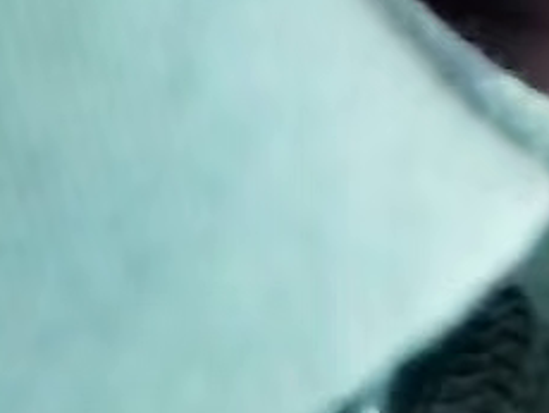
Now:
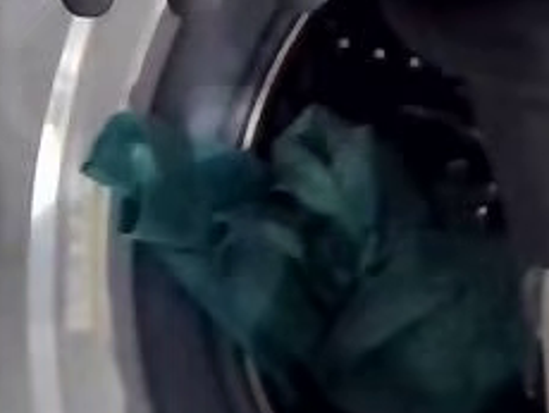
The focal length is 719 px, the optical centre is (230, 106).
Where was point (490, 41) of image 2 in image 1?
on the gripper
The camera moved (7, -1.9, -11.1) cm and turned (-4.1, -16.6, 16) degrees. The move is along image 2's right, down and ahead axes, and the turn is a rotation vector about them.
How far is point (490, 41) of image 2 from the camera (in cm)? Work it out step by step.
Same point in image 1: it moves with the camera, so can't triangulate
Depth ≈ 6.3 cm
